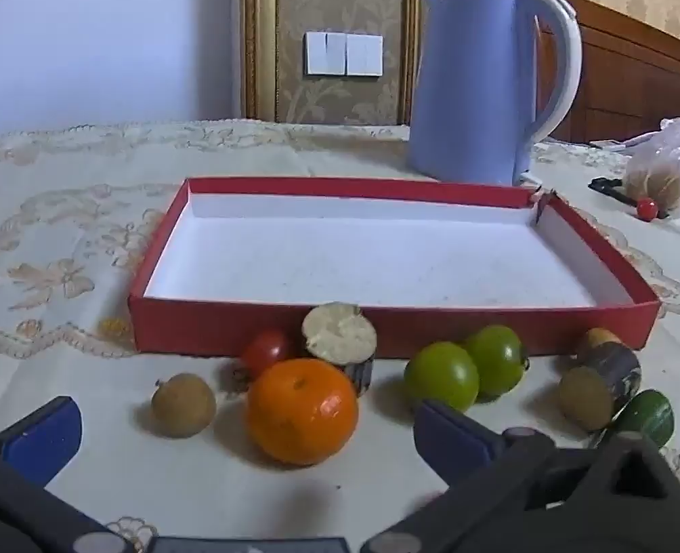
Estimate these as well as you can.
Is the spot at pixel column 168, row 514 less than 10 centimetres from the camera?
nope

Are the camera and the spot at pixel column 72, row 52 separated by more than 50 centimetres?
yep

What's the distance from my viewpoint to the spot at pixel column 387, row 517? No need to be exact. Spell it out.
eighteen centimetres

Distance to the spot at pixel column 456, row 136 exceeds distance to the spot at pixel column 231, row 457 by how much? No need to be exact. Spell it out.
thirty-four centimetres

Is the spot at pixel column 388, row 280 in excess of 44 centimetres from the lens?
nope

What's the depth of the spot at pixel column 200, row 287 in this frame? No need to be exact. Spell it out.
thirty-one centimetres

